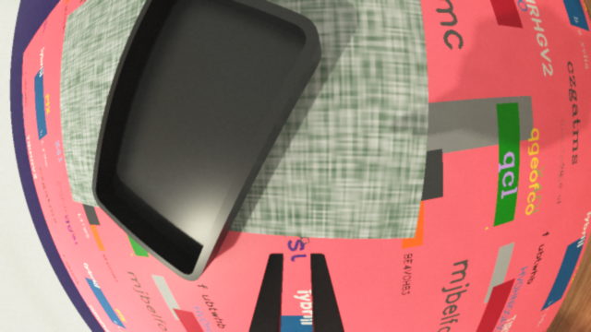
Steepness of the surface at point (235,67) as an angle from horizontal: 0°
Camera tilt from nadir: 16°
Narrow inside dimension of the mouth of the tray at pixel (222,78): 12.1 centimetres
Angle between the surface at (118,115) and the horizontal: 90°
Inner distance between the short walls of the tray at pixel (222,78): 19.2 centimetres
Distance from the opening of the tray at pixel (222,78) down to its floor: 2.3 centimetres
